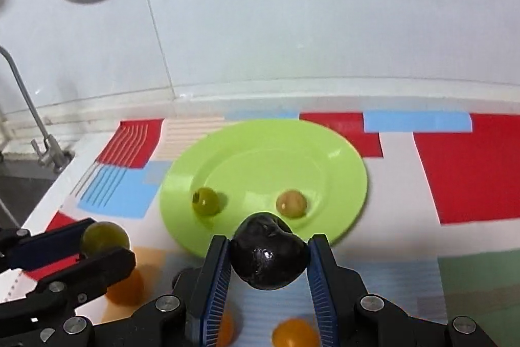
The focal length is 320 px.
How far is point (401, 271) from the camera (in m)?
0.24
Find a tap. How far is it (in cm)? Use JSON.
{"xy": [52, 154], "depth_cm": 43.1}
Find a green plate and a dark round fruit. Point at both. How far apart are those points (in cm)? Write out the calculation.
Green plate: at (251, 161), depth ≈ 36.7 cm
Dark round fruit: at (268, 256), depth ≈ 10.2 cm
Gap in the image plane ≈ 3.6 cm
Depth gap = 36.7 − 10.2 = 26.5 cm
Straight-line distance = √(gap in the image plane² + depth gap²) = √(3.6² + 26.5²) = 26.7 cm
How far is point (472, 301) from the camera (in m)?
0.20
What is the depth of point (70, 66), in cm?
43.8
